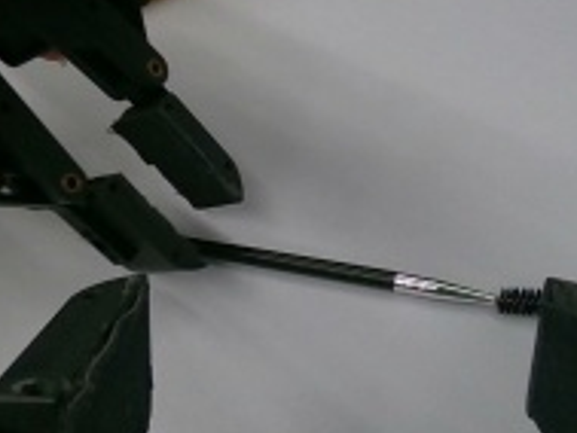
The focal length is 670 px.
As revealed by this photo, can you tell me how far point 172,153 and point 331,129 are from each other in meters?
0.07

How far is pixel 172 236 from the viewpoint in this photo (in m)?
0.19

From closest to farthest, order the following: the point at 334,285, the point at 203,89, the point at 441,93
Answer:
the point at 334,285
the point at 441,93
the point at 203,89

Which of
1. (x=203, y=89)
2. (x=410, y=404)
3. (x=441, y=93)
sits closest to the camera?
(x=410, y=404)

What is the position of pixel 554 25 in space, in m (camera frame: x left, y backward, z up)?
(-0.103, -0.266, 0.074)

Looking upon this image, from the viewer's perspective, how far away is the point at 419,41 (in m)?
0.27

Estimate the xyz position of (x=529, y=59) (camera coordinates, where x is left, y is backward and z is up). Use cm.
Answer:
(-9.1, -25.6, 5.9)

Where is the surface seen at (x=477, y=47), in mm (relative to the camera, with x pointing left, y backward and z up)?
(-73, -265, 65)

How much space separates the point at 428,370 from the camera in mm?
186

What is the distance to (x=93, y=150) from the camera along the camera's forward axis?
264mm

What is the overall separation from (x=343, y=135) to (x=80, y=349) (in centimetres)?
18.1

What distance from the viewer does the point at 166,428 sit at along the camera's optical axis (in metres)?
0.19

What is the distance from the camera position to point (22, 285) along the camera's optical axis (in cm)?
22.9

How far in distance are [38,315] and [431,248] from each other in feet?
0.43

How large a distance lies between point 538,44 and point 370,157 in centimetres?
8.3

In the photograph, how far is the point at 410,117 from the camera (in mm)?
248

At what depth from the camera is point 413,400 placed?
181mm

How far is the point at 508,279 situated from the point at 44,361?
15.7 cm

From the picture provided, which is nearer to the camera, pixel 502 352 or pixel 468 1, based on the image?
pixel 502 352

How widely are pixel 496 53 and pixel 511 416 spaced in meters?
0.15

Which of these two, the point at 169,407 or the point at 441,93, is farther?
the point at 441,93

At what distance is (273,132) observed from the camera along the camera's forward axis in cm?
25.4

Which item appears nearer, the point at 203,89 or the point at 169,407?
the point at 169,407
